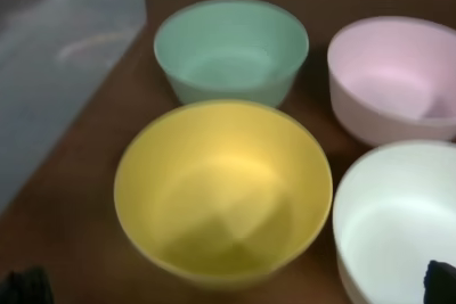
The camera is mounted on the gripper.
[INFO] gripper opening for the yellow bowl at 224,185: 12 cm
[INFO] depth reading for the green cup at 230,42: 35 cm
[INFO] the pink bowl at 416,83 vs the yellow bowl at 224,185 farther: the pink bowl
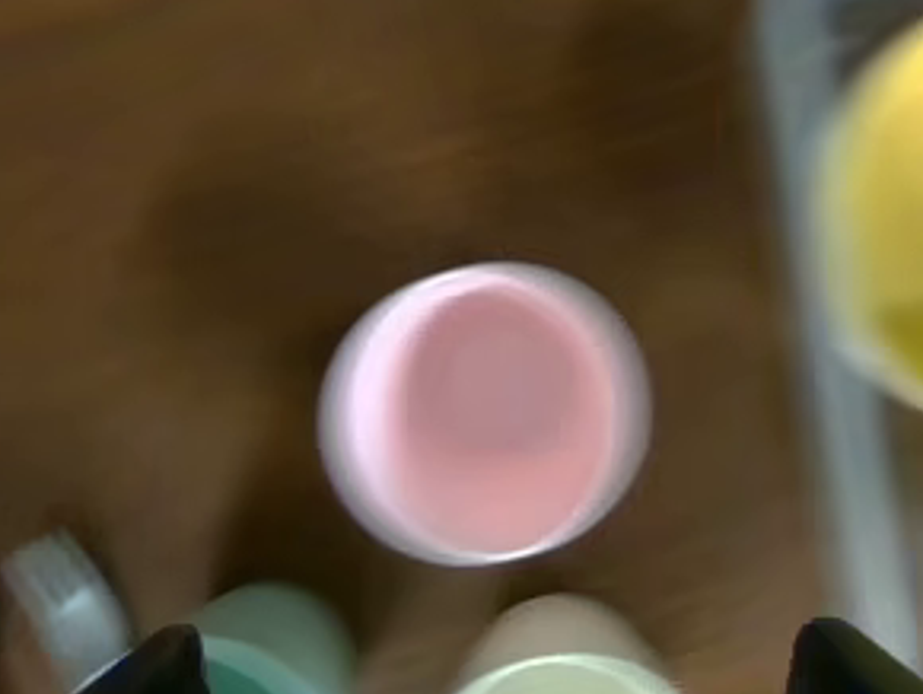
[INFO] gripper opening for the pink bowl at 485,409: 8 cm
[INFO] depth reading for the pink bowl at 485,409: 34 cm
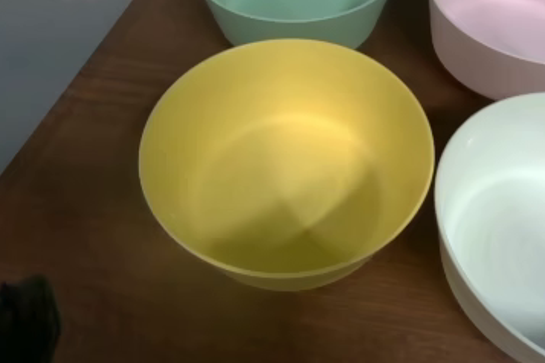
[INFO] depth reading for the yellow bowl at 287,147: 26 cm
